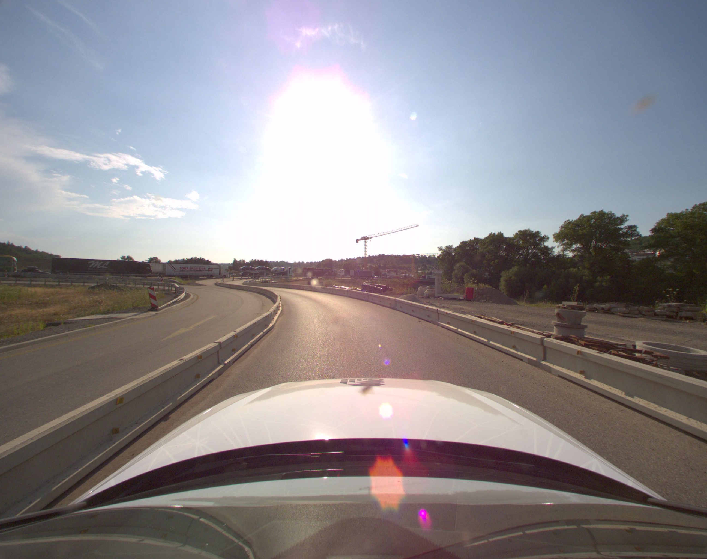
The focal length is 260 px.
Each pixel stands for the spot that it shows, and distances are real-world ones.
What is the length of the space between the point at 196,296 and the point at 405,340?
23326 millimetres

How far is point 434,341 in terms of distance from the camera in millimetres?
6167

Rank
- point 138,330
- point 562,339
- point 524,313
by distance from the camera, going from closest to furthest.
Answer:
point 562,339 → point 138,330 → point 524,313

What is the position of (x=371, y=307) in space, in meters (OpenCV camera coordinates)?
(0.65, 1.47, 13.45)

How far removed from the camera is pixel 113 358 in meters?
5.41

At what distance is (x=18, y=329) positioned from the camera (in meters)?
10.2

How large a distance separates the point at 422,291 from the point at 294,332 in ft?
64.0

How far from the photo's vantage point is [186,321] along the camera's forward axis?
10.1 meters

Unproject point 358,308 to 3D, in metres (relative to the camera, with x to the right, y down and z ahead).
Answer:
(0.00, 1.48, 13.11)

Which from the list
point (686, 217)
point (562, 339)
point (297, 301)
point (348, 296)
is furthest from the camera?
point (686, 217)

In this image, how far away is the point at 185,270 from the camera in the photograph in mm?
72933

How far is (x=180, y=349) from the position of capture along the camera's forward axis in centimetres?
603

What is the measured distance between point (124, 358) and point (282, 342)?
308cm

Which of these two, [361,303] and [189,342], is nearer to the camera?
[189,342]

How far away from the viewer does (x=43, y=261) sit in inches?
2767

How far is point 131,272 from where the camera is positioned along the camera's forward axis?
2519 inches

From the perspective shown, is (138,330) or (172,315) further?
(172,315)

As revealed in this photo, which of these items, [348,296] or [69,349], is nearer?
[69,349]

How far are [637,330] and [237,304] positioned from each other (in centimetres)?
1838

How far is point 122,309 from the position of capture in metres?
14.9

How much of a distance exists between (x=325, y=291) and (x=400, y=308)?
1387cm

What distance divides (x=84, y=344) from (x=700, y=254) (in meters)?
114

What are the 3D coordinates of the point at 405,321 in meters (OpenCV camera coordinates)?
(1.59, 1.46, 8.96)
